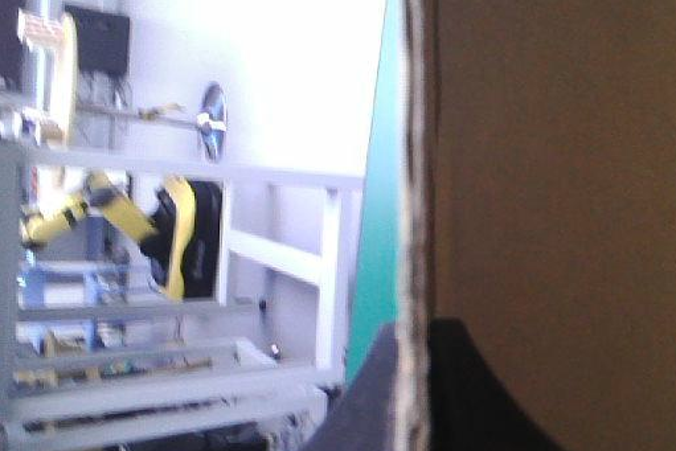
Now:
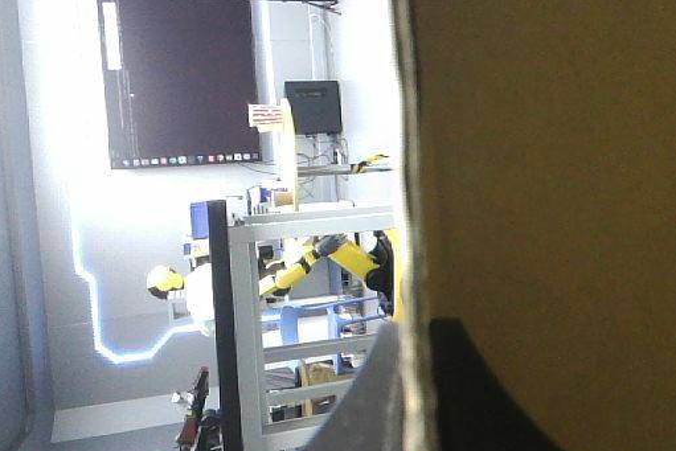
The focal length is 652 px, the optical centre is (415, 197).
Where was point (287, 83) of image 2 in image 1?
[67, 6]
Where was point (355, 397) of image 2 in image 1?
on the gripper
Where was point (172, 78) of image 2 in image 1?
out of view
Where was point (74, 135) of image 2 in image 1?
out of view
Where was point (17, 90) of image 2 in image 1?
out of view
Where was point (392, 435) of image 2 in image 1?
on the gripper
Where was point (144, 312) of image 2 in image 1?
out of view
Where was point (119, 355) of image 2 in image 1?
out of view
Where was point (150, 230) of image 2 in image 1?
out of view
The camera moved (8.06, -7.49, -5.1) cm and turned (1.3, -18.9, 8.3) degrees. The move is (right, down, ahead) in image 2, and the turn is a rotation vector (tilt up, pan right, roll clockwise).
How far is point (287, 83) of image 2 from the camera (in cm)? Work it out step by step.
In image 1: (67, 6)
Lens distortion: small
Without the rotation = (67, 6) rotated by (-1.3, 18.9, -8.3) degrees = (291, 74)
Shift in y = 74 - 83 = -9 px, too small to triangulate
Depth by eye ≈ 658.5 cm
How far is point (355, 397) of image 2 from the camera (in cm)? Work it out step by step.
In image 1: it moves with the camera, so can't triangulate
Depth by eye ≈ 8.9 cm
